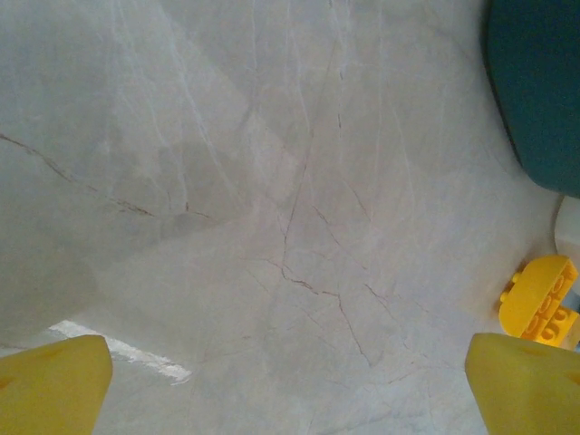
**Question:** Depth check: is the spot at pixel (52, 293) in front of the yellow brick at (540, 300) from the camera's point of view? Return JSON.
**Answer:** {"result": true}

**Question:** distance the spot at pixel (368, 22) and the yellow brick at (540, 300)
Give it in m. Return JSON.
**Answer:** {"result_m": 0.209}

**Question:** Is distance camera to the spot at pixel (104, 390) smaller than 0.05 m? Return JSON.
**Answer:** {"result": false}

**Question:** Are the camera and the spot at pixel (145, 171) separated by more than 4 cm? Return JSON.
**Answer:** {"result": true}

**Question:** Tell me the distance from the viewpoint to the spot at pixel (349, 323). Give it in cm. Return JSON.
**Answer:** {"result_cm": 17.0}

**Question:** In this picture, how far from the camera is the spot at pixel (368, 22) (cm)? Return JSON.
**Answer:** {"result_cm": 12.2}

